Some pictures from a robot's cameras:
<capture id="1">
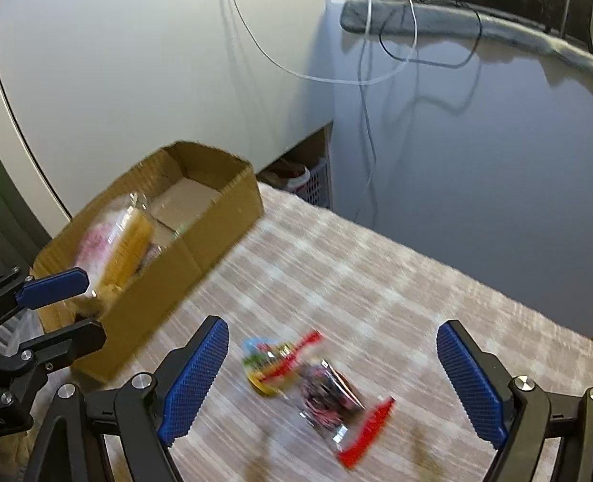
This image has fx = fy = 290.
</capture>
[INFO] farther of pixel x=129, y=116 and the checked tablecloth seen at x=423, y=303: pixel x=129, y=116
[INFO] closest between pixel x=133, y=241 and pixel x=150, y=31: pixel x=133, y=241
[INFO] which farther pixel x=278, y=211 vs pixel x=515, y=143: pixel x=515, y=143
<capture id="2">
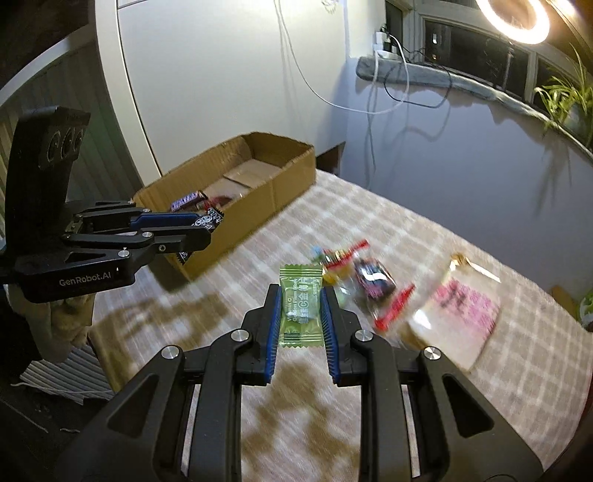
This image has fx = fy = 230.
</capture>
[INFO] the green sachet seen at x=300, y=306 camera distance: 0.118 m
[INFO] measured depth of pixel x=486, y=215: 0.529 m
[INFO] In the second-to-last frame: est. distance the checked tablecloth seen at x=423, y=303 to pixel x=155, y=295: 0.226 m
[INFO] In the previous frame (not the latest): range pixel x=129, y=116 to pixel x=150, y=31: 0.126 m
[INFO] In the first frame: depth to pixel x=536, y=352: 0.168 m
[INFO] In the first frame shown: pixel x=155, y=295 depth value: 0.228 m
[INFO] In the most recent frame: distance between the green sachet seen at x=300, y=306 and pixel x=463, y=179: 0.679 m
